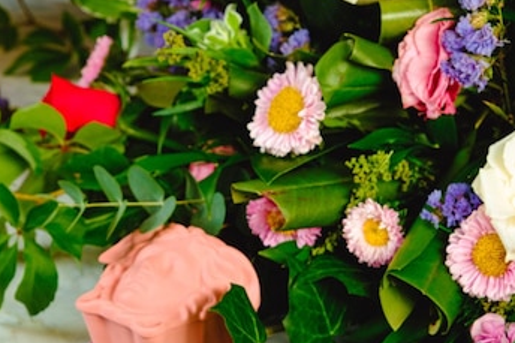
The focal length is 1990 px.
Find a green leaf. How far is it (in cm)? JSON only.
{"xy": [419, 277], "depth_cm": 100.8}
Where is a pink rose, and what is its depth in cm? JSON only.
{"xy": [425, 66], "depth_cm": 100.0}
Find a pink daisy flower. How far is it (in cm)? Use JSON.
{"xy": [288, 113], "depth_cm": 104.1}
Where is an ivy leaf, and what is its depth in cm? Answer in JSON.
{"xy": [244, 330], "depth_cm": 102.8}
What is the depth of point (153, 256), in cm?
104.0
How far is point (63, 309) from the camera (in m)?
1.178
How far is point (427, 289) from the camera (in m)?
1.005
